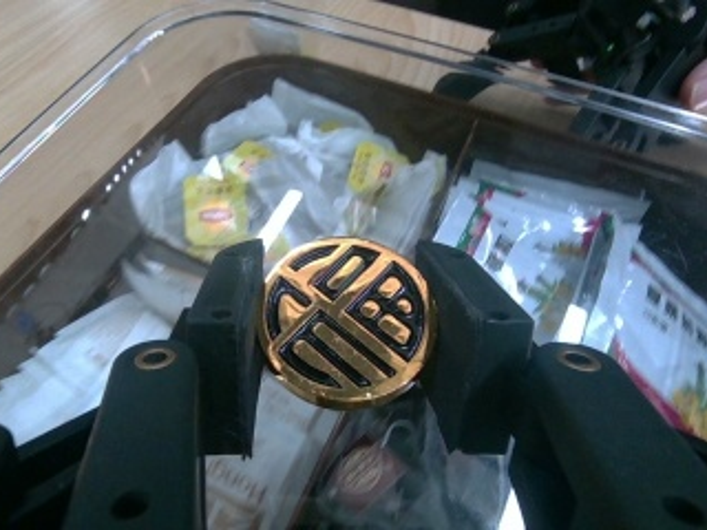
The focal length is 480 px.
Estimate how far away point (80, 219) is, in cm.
18.9
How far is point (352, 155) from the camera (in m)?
0.248
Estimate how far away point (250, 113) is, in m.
0.247
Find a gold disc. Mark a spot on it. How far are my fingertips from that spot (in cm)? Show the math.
Where the fingertips would meet: at (334, 297), depth ≈ 11.4 cm
Gold disc: at (347, 325), depth ≈ 9.4 cm
Forward = object depth - fingertip depth = 9.4 - 11.4 = -2.0 cm
Right of the fingertips ≈ 0.1 cm
Down from the fingertips ≈ 0.4 cm
Distance = √(forward² + right² + down²) = √((-2.0)² + 0.1² + 0.4²) = 2.0 cm
